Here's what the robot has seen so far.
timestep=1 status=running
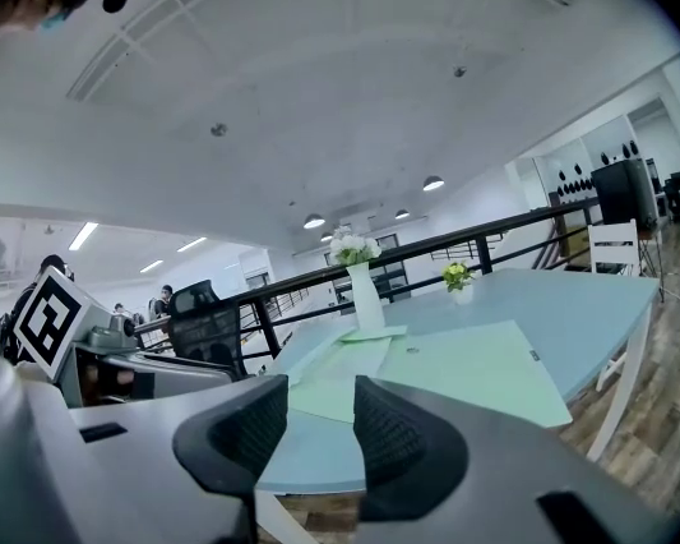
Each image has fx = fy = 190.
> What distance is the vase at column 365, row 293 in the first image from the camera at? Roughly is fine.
655 millimetres
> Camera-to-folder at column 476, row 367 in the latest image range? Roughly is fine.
307 millimetres
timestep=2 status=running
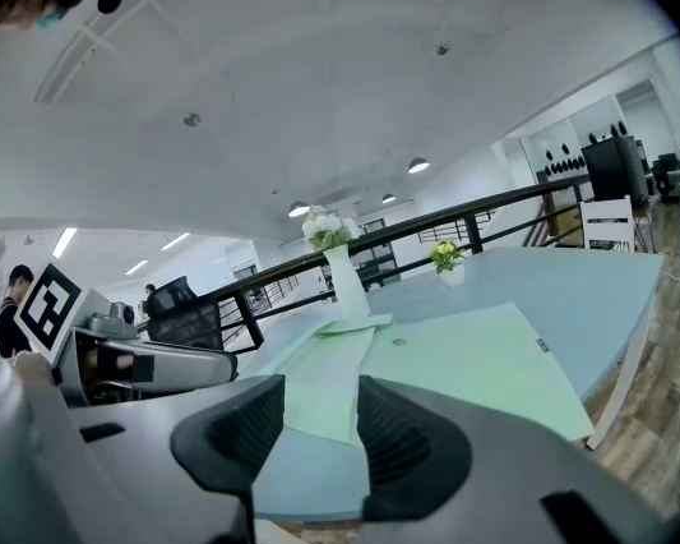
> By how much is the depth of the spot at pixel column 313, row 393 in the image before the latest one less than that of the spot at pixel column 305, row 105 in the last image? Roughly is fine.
2261 millimetres
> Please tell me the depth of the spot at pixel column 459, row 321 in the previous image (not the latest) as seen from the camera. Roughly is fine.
521 millimetres
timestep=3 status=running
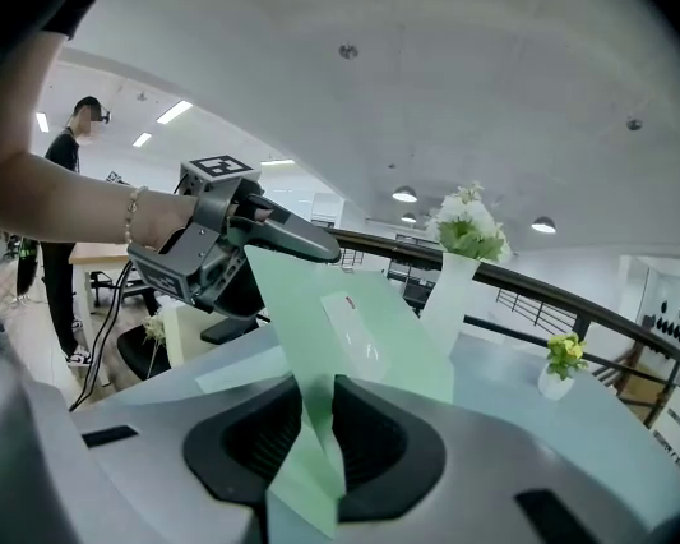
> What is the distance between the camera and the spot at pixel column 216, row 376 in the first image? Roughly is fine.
118 millimetres
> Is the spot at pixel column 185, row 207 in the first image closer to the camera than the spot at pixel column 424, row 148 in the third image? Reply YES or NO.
YES
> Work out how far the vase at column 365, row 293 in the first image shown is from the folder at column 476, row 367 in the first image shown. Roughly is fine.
404 millimetres
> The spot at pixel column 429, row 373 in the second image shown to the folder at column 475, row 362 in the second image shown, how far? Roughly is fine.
77 millimetres
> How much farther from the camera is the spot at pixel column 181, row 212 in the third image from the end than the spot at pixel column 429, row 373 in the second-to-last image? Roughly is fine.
2091 millimetres
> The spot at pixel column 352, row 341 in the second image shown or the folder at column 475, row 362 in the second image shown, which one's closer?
the folder at column 475, row 362 in the second image shown
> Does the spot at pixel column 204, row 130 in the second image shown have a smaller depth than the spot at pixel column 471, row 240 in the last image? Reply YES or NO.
NO
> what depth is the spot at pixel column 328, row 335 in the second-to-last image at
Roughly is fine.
523 millimetres
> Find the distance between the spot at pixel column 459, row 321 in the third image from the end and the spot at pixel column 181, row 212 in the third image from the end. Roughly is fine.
3508 millimetres
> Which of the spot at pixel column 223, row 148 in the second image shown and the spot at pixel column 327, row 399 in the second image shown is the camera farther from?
the spot at pixel column 223, row 148 in the second image shown
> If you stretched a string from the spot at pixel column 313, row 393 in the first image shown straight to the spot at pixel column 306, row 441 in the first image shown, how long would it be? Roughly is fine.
104 millimetres
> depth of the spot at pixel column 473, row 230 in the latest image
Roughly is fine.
313 millimetres
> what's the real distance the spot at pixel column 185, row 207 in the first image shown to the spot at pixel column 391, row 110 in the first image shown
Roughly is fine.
3845 millimetres
